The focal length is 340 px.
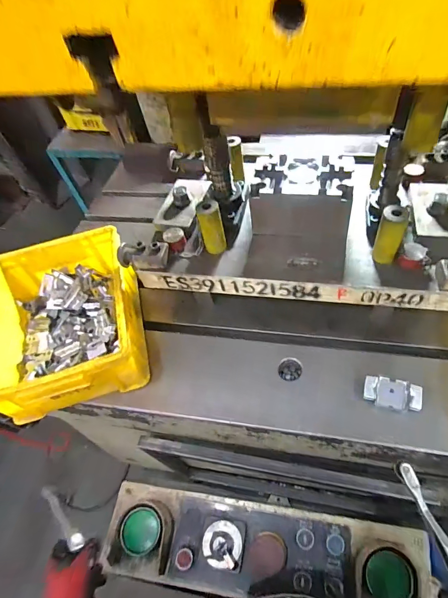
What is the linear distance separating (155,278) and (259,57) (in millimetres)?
461

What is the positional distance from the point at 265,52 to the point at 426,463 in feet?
2.000

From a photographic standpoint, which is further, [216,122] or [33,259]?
[33,259]

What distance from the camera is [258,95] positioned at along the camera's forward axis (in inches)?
17.07

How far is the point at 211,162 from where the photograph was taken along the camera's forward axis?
62.7 cm

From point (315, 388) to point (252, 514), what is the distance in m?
0.255

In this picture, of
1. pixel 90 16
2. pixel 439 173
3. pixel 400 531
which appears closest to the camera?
pixel 90 16

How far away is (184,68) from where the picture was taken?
0.896 ft

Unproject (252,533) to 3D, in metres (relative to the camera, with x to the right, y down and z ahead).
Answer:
(0.052, 0.417, 0.585)

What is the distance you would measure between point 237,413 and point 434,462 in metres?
0.341

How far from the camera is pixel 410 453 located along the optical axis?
53.0 cm

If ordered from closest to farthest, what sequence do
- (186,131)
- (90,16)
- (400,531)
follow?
1. (90,16)
2. (186,131)
3. (400,531)

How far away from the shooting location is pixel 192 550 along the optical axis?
588 millimetres

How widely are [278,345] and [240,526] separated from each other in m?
0.330

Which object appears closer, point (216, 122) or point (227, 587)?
point (216, 122)

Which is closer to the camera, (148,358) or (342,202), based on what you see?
(342,202)

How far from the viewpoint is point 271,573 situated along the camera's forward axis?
1.781 feet

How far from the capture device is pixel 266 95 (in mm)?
434

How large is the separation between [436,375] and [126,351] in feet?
1.747

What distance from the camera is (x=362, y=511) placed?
110.6 cm

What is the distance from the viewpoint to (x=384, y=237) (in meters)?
0.551

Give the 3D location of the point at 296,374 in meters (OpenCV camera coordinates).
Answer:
(0.140, 0.145, 0.635)

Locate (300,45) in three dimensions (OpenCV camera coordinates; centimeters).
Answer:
(5.5, -17.5, 24.1)
